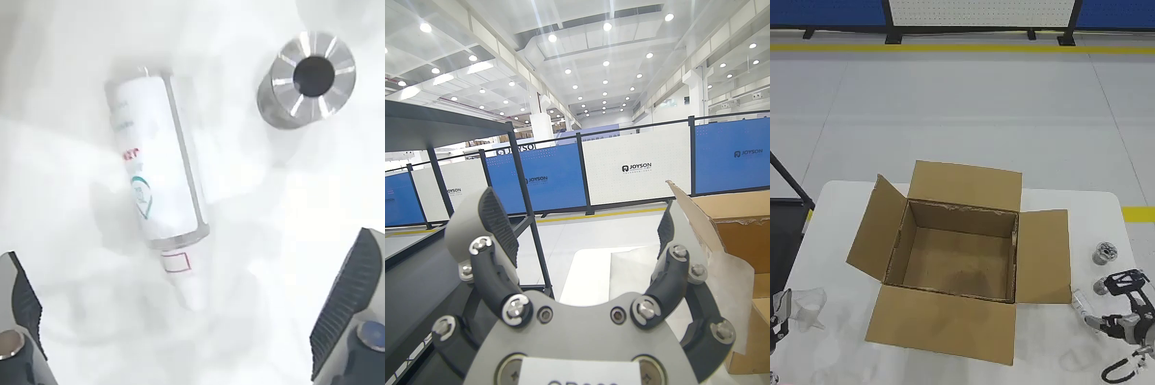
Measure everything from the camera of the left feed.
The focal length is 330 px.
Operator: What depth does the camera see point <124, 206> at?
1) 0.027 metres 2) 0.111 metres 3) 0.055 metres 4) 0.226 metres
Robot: 4) 0.226 metres
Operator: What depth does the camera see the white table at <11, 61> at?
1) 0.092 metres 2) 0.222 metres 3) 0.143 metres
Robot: 2) 0.222 metres
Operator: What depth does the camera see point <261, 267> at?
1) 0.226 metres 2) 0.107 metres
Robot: 1) 0.226 metres
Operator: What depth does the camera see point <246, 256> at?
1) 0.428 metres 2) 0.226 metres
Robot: 2) 0.226 metres
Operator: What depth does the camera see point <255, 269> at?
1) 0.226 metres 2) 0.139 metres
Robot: 1) 0.226 metres
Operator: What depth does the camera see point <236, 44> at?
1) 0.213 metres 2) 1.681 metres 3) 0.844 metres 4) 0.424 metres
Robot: 1) 0.213 metres
